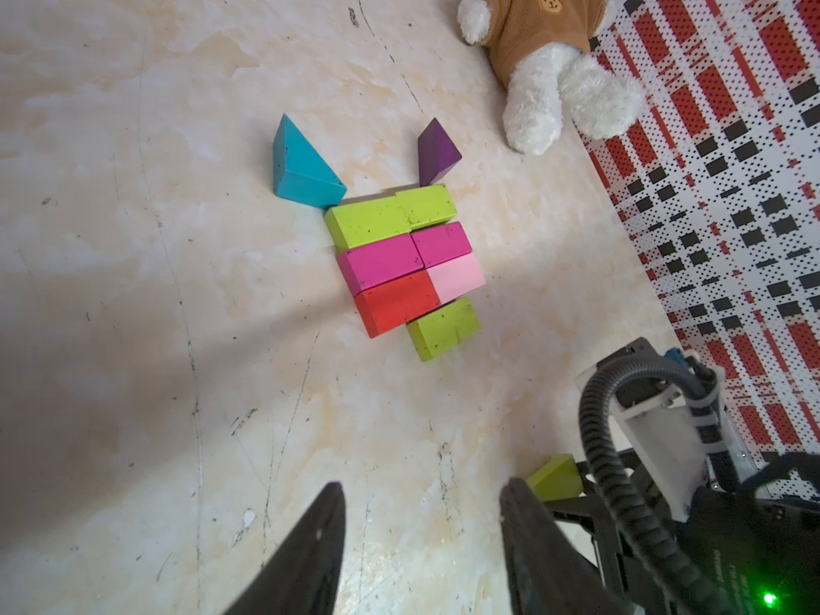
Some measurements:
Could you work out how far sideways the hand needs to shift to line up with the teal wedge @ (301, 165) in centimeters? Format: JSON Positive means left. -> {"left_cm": 7.6}
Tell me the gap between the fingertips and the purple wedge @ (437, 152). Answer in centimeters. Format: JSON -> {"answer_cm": 27.1}
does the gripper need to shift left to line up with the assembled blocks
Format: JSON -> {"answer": true}
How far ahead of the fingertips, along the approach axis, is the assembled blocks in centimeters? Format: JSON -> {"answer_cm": 18.2}
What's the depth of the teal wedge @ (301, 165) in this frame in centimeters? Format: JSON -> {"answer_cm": 21.6}
